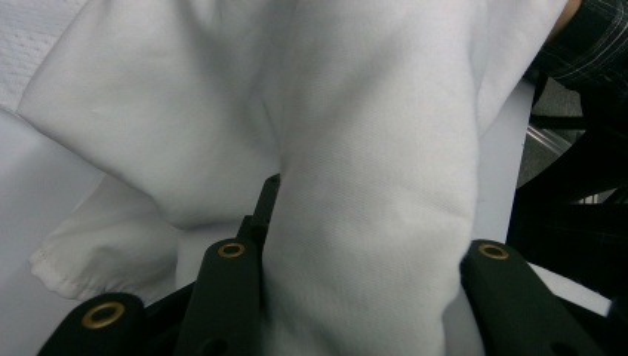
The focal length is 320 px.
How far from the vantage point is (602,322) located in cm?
6.3

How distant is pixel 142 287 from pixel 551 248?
1.495 feet

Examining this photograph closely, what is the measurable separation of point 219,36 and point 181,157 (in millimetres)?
51

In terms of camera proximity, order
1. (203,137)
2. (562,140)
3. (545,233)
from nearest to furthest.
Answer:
(203,137) → (545,233) → (562,140)

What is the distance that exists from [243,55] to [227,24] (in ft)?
0.041

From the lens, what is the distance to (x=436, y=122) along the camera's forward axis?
0.063 metres

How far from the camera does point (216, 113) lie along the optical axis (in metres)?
0.135

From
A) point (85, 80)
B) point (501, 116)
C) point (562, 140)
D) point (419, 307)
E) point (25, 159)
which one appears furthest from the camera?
point (562, 140)

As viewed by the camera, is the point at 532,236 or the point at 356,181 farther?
the point at 532,236

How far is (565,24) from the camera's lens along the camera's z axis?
0.900 feet

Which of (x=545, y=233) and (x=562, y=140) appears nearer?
(x=545, y=233)

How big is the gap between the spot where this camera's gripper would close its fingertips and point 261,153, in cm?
5.2

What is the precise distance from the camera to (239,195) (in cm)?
15.7

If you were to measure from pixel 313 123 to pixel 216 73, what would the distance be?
0.075 meters

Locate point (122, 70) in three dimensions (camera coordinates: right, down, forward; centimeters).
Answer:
(-6.6, -3.7, 10.9)

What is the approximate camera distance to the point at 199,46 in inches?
4.76

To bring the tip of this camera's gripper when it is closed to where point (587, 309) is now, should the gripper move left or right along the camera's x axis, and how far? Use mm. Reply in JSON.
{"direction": "right", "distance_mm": 49}

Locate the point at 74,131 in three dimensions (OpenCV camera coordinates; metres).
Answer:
(-0.081, -0.016, 0.108)

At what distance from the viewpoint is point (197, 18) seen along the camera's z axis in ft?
0.382

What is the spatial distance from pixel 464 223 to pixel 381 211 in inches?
0.72

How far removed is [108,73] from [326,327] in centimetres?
10.6

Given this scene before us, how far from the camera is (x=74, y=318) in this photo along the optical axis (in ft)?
0.184

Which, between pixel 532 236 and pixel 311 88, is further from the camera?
pixel 532 236

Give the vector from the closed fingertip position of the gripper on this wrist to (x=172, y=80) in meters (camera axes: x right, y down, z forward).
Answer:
(-0.063, -0.044, 0.007)

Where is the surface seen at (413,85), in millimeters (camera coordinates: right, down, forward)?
(20, -18, 63)

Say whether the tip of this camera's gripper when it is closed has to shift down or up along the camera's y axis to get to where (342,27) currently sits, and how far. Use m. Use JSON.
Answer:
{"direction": "up", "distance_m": 0.040}

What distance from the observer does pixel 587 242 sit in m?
0.367
